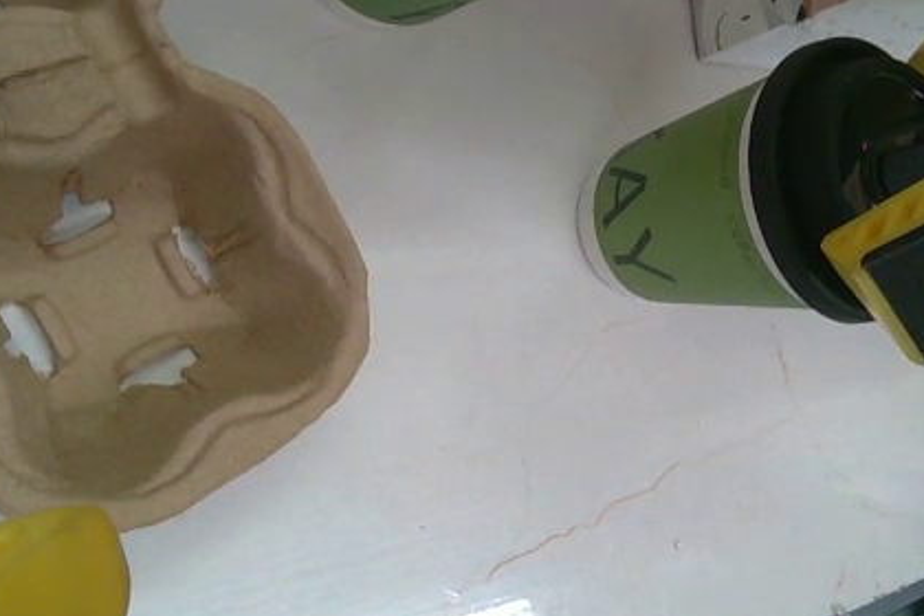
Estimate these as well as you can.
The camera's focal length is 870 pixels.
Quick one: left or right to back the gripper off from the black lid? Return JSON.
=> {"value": "left"}
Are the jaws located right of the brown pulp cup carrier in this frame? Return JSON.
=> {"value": true}
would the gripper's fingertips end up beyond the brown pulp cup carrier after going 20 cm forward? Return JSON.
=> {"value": true}
